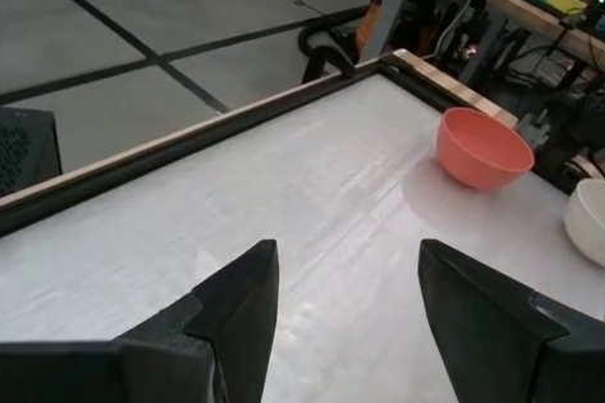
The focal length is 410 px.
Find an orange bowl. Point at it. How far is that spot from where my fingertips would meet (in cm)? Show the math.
Where the fingertips would meet: pixel (348, 260), depth ≈ 11.0 cm
Orange bowl: pixel (472, 133), depth ≈ 69.6 cm
Ahead = object depth - fingertip depth = 69.6 - 11.0 = 58.6 cm
Right of the fingertips ≈ 26.4 cm
Down from the fingertips ≈ -11.2 cm
Total distance = √(ahead² + right² + down²) = √(58.6² + 26.4² + (-11.2)²) = 65.2 cm
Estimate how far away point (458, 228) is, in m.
0.572
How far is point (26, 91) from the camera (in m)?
1.753
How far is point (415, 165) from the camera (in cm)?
65.6
